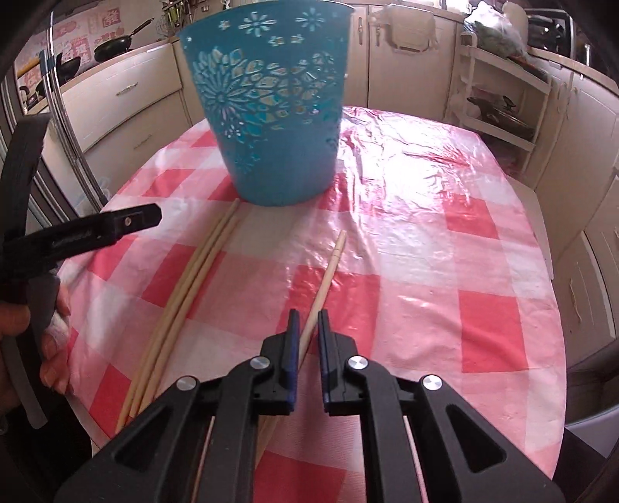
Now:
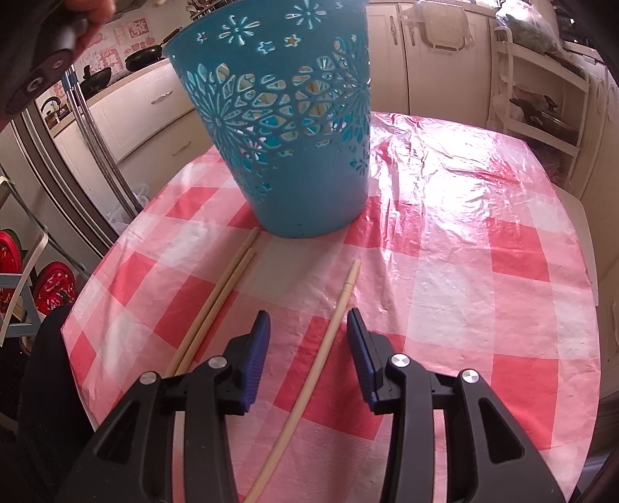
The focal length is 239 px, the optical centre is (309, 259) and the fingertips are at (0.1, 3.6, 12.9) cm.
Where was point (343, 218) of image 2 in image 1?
[317, 188]
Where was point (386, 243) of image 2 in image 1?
[355, 207]
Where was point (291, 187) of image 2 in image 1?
[277, 157]
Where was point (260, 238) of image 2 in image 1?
[241, 208]
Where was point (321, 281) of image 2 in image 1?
[302, 238]
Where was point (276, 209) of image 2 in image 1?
[260, 179]
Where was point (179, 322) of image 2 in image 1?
[167, 285]
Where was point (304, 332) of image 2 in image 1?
[292, 278]
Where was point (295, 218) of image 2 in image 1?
[276, 186]
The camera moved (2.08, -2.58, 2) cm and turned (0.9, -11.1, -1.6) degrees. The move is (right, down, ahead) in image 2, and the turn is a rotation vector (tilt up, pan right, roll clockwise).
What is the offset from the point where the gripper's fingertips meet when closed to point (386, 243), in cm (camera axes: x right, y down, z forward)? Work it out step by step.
Match in image 1: (355, 207)
Lens distortion: small
Without the rotation = (355, 207) rotated by (-0.9, 11.1, 1.6) degrees = (407, 210)
Disparity in y = 210 - 243 = -33 px
Pixels from centre = 210 - 259 = -49 px
Depth = (focal length × move down - pixels from centre × move ahead) / disparity = (239 × (-2.58) - (-49) × 2) / (-33) = (-616.62 - (-98)) / (-33) = -518.62 / (-33) = 15.7 cm
Right of the camera ≈ 5.3 cm
Down from the camera ≈ -1.1 cm
Offset = (right, down, depth) - fingertips = (5.3, -1.1, 15.7) - (0.1, 3.6, 12.9) = (5.2, -4.7, 2.8) cm
Would closing now pinch that exact spot? no
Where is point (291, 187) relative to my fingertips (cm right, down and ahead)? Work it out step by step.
Match in image 1: (277, 157)
Lens distortion: small
Without the rotation = (277, 157) rotated by (-0.9, 11.1, 1.6) degrees = (326, 162)
Disparity in x = 326 - 291 = 35 px
Pixels from centre = 326 - 309 = 17 px
Depth = (focal length × move right - pixels from centre × move ahead) / disparity = (239 × 2.08 - 17 × 2) / 35 = (497.12 - 34) / 35 = 463.12 / 35 = 13.2 cm
Right of the camera ≈ -1.1 cm
Down from the camera ≈ -4.1 cm
Offset = (right, down, depth) - fingertips = (-1.1, -4.1, 13.2) - (0.1, 3.6, 12.9) = (-1.2, -7.7, 0.3) cm
Would closing now pinch that exact spot? no
